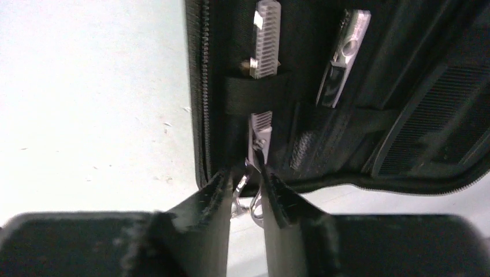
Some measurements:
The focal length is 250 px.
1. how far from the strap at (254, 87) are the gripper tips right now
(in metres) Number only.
0.057
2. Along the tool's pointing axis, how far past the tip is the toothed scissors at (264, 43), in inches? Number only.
0.4
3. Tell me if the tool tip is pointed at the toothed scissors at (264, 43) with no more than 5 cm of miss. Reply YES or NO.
NO
